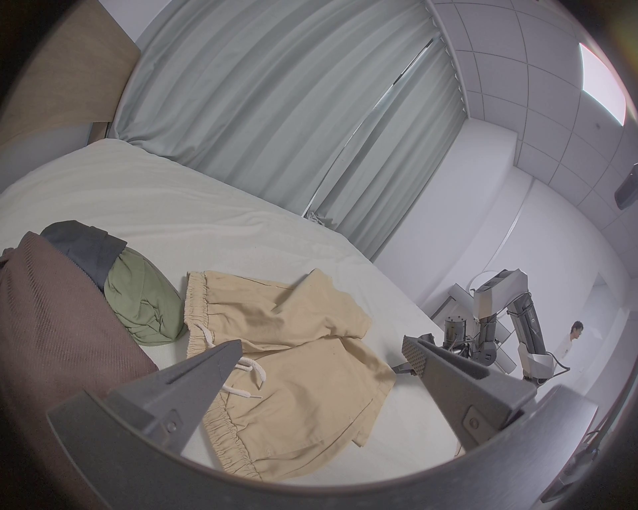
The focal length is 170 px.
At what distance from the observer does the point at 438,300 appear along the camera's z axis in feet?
6.715

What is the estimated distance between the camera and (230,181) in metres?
0.968

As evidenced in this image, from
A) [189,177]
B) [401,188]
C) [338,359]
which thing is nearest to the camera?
[338,359]

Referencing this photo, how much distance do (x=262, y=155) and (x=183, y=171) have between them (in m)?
0.485

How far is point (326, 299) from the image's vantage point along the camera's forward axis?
38.5 centimetres

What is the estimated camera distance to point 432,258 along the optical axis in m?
2.031

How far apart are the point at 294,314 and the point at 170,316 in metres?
0.171

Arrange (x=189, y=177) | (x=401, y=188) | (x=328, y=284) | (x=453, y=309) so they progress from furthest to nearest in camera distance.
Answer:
(x=453, y=309) > (x=401, y=188) > (x=189, y=177) > (x=328, y=284)

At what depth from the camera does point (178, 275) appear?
24.6 centimetres

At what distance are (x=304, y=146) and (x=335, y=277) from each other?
3.040ft

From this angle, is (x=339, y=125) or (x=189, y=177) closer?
(x=189, y=177)

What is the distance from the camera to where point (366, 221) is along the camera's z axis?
1.830 meters

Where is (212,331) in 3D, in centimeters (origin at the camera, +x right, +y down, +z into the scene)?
(-12.4, 8.9, 17.2)

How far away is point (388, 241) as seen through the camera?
7.401 feet

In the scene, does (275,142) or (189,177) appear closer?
(189,177)

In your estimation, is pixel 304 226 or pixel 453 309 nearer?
pixel 304 226

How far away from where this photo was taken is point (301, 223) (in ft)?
3.836

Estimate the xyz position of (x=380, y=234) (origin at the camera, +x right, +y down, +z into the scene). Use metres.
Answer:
(0.782, -0.262, 2.093)

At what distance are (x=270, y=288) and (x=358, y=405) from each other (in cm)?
29.1

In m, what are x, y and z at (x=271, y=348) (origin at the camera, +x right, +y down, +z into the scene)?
(-0.064, 0.126, 0.212)

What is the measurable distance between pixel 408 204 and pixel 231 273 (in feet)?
7.379

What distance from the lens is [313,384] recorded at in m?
0.226

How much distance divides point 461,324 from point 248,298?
0.460 m
